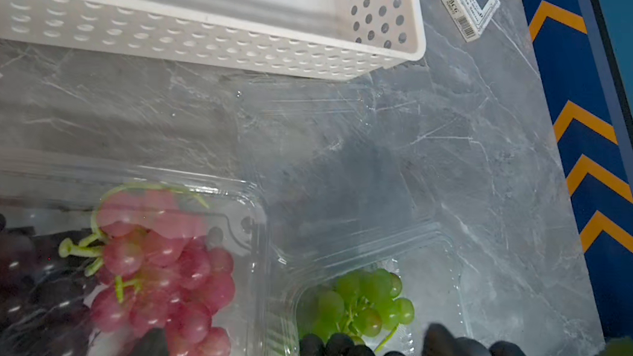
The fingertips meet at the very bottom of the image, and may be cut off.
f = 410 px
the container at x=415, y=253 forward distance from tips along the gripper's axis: 222 millimetres
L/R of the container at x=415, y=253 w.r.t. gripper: Right
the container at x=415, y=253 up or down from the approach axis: Down
